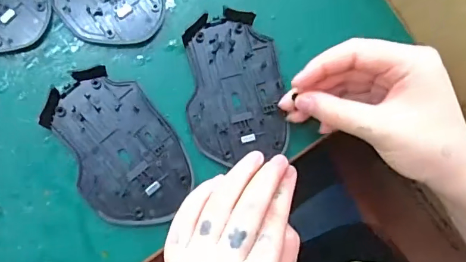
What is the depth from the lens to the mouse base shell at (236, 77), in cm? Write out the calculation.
Edge pixels: (204, 13), (237, 162)
Actual size across the view ≈ 11.1 cm
Size in pixels = sqrt((237 - 204)^2 + (162 - 13)^2) = 153 px
Focal length ≈ 430 px
Depth = focal length * actual size / size in pixels = 430 * 11.1 / 153 = 31.2 cm
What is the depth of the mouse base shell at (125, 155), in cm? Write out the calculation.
Edge pixels: (72, 73), (170, 220)
Actual size across the view ≈ 12.2 cm
Size in pixels = sqrt((170 - 72)^2 + (220 - 73)^2) = 177 px
Depth = focal length * actual size / size in pixels = 430 * 12.2 / 177 = 29.6 cm
